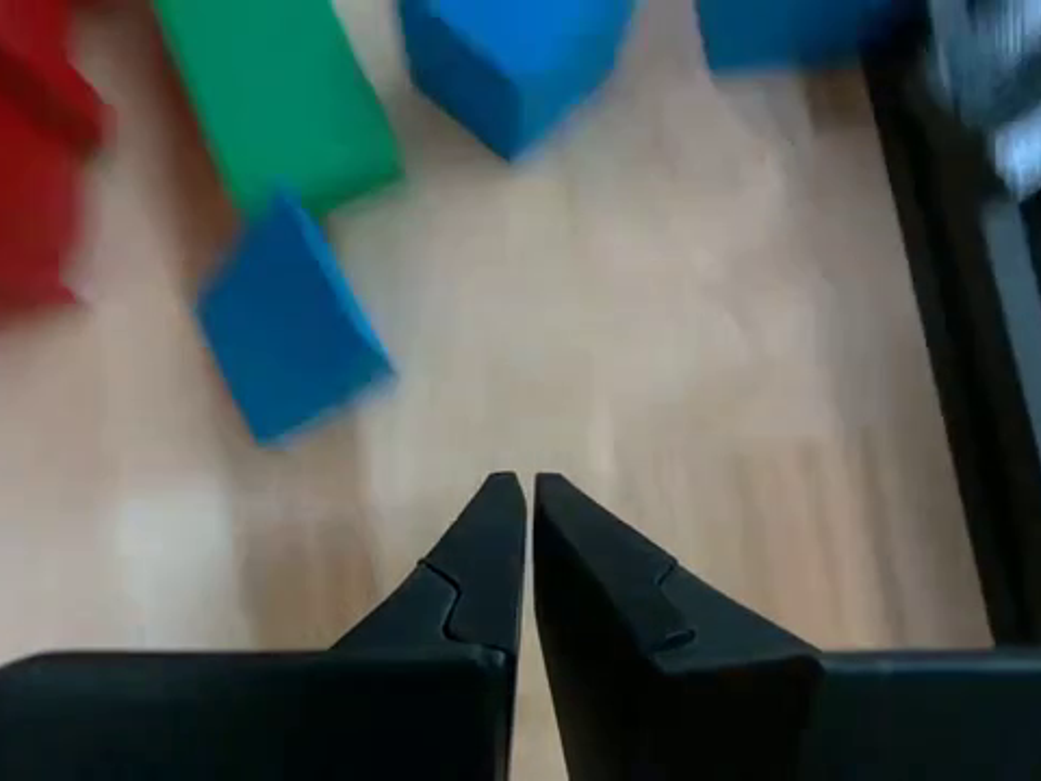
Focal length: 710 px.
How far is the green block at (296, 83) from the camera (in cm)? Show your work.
True span ≈ 2.9 cm
Edge pixels: (201, 122), (354, 60)
Span in the image = √((354 − 201)² + (122 − 60)²) = 165 px
Distance = focal length × true span / span in the image = 710 × 2.9 / 165 = 12.5 cm
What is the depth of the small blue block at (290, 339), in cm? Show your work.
True span ≈ 3.2 cm
Edge pixels: (240, 244), (328, 411)
Span in the image = √((328 − 240)² + (411 − 244)²) = 189 px
Distance = focal length × true span / span in the image = 710 × 3.2 / 189 = 12.0 cm
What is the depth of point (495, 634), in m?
0.061
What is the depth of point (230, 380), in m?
0.129
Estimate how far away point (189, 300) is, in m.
0.135
